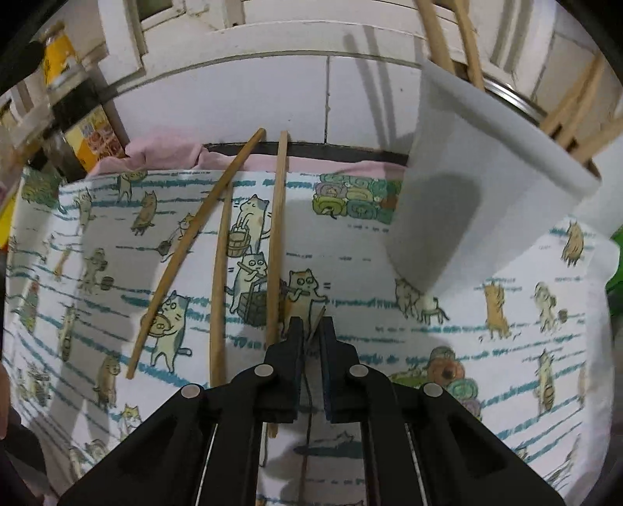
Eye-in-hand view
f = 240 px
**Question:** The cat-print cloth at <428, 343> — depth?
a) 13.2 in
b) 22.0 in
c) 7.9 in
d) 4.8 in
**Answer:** d) 4.8 in

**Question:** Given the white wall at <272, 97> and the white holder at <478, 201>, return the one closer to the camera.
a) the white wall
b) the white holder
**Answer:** b) the white holder

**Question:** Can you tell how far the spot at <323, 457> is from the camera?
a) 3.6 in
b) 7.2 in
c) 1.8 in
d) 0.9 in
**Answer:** a) 3.6 in

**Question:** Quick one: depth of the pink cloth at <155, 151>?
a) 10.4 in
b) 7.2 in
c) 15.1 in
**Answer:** b) 7.2 in

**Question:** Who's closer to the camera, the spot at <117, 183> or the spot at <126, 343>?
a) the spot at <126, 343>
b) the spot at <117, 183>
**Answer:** a) the spot at <126, 343>

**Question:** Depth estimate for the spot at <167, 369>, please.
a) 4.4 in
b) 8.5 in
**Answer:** a) 4.4 in

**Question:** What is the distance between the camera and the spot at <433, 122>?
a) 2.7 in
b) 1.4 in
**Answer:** a) 2.7 in

